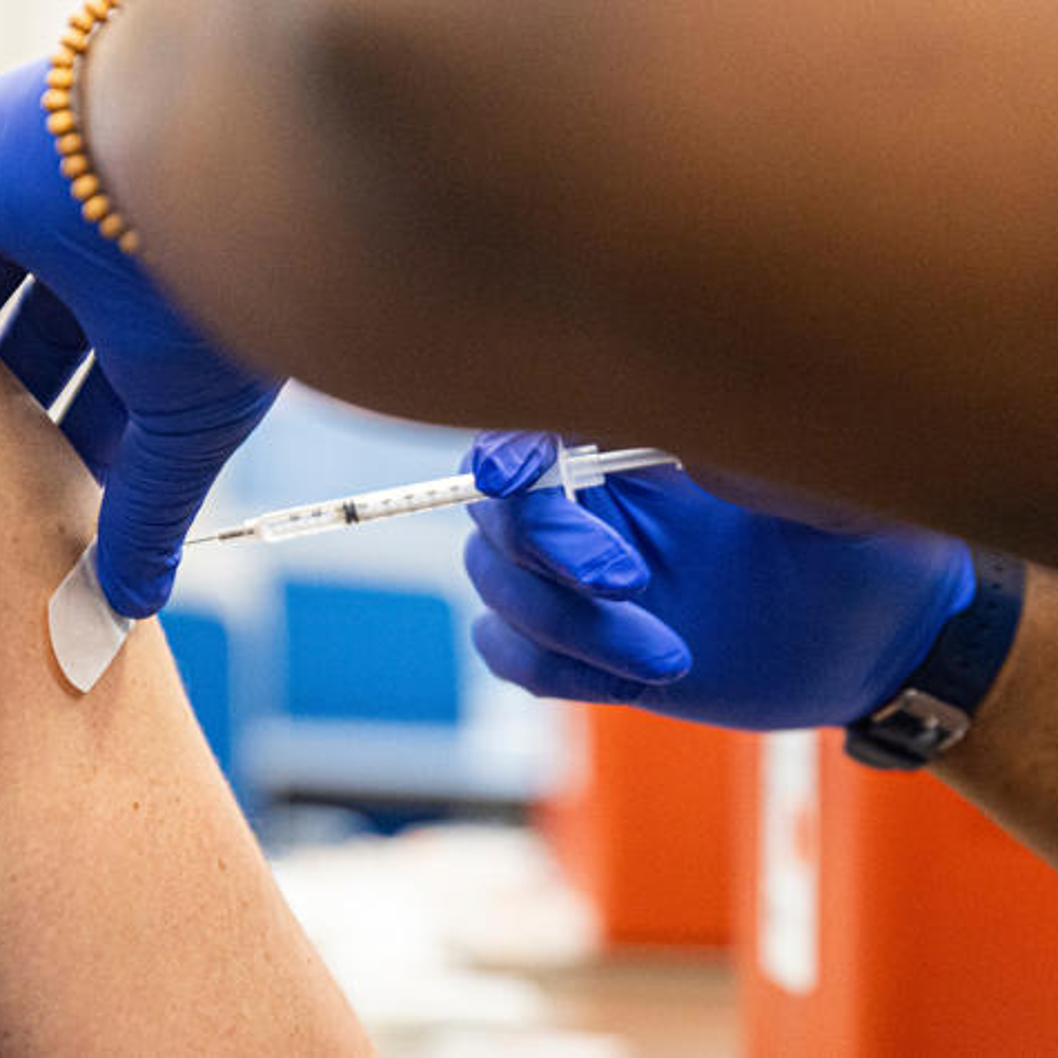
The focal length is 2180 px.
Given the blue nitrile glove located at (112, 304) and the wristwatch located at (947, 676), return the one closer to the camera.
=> blue nitrile glove
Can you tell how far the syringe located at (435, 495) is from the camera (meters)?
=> 0.705
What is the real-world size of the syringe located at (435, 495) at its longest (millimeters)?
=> 161
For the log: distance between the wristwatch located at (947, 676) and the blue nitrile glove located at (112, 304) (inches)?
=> 12.7
